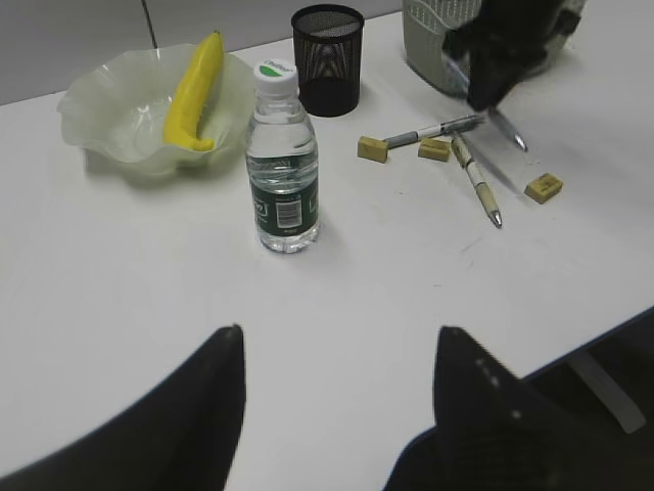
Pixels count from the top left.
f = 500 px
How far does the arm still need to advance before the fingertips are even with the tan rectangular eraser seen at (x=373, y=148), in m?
0.427
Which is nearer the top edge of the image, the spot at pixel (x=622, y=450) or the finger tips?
the finger tips
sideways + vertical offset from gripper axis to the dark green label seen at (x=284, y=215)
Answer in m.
left by 0.040, down by 0.065
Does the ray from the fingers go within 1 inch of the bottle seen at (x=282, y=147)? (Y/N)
N
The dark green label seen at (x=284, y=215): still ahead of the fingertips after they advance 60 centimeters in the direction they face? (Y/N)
N
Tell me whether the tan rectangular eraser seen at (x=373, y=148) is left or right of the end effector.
right
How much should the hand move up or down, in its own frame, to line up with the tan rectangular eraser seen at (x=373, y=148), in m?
down by 0.038
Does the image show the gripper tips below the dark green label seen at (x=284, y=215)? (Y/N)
Y
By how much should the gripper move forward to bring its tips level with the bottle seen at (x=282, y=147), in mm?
271
